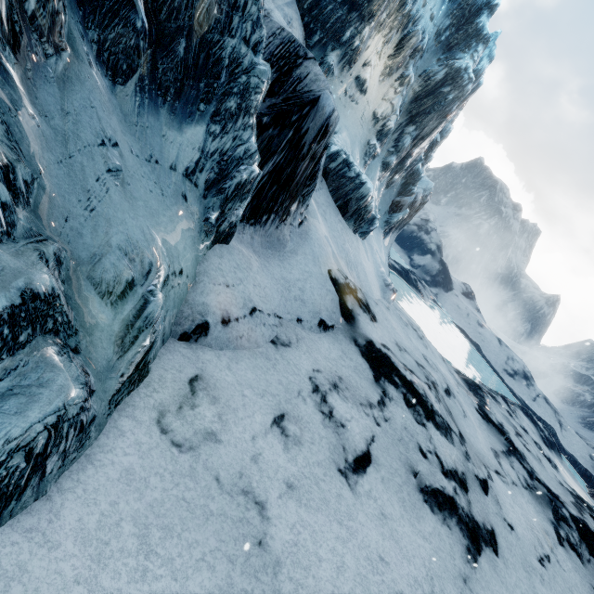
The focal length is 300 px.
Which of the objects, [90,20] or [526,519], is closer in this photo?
[90,20]

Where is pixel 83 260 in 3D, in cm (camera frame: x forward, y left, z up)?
(229, 165, 28)

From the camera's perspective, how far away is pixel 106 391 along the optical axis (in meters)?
2.46

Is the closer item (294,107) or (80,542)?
(80,542)

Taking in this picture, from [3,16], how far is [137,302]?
197 cm

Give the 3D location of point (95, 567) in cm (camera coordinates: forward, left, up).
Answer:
(201, 137, -183)

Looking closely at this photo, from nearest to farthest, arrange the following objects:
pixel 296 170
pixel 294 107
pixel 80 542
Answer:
pixel 80 542, pixel 294 107, pixel 296 170

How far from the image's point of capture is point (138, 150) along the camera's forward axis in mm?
2988

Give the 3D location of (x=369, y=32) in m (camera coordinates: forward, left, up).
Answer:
(11.04, -2.71, 9.81)

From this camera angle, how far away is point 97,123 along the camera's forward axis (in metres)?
2.51

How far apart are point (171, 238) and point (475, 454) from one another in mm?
9677

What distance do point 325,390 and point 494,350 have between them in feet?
138

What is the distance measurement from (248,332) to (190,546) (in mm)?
2583

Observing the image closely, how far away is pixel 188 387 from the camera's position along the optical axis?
337 cm

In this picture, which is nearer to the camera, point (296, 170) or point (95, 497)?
point (95, 497)

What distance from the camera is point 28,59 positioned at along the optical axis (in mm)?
2020

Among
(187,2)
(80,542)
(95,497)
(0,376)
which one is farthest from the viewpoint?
(187,2)

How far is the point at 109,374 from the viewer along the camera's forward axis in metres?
2.48

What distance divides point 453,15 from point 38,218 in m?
19.1

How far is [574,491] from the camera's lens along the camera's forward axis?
1412 centimetres

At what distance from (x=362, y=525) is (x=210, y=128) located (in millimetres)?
5355

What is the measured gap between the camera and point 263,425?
373 centimetres

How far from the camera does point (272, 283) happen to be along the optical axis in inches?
232
